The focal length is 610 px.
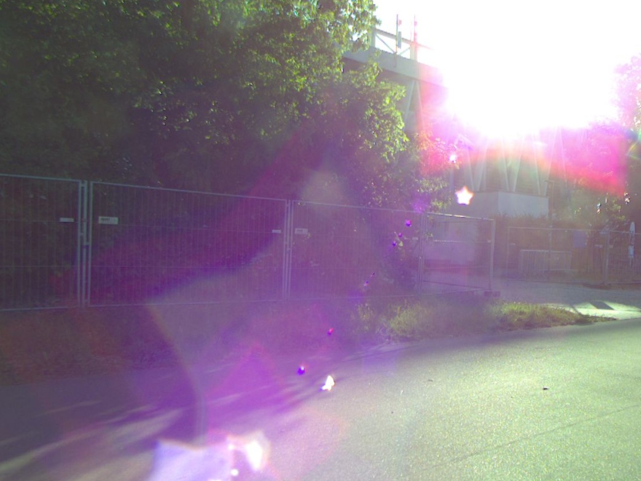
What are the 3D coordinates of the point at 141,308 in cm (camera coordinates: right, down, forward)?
(-273, 101, 966)

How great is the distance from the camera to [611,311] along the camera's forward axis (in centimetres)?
1252

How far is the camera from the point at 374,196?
43.8 ft

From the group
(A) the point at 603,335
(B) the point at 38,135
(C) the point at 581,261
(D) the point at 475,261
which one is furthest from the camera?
(C) the point at 581,261

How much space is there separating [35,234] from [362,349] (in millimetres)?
6481

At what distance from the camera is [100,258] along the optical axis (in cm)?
1052

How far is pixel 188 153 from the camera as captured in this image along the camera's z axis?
1202cm

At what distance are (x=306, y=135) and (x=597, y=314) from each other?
6.75 metres

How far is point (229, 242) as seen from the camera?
1251 centimetres

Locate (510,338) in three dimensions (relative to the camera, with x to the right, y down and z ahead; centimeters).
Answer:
(275, 136, 857)

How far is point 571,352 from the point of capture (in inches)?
295

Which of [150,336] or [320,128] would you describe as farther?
[320,128]

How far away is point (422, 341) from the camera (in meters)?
8.14

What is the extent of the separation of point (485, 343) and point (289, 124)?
535cm

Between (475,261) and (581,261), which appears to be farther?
(581,261)

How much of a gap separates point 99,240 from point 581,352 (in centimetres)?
789

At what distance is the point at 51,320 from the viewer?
27.2ft

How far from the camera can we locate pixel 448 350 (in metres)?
7.48

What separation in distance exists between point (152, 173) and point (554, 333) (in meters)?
8.19

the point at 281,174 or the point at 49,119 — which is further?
the point at 281,174

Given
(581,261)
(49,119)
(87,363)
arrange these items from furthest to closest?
(581,261) → (49,119) → (87,363)

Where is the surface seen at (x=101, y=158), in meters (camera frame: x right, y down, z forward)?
(-3.89, -1.40, 11.36)

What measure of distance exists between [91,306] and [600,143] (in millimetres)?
52018
